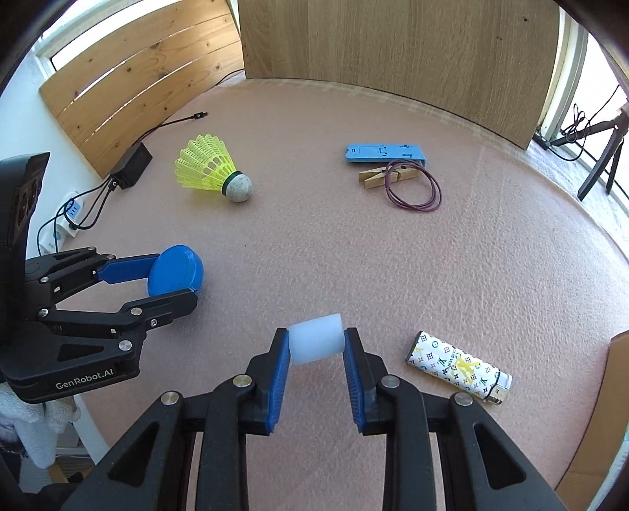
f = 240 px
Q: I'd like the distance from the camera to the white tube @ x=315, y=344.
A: around 11.4 centimeters
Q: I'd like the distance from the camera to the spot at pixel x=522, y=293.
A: around 14.5 centimeters
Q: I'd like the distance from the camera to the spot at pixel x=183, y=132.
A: around 31.3 centimeters
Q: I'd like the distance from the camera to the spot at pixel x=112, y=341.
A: around 8.0 centimeters
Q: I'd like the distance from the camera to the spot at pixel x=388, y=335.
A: around 15.1 centimeters
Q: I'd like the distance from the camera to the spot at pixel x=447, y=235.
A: around 17.6 centimeters
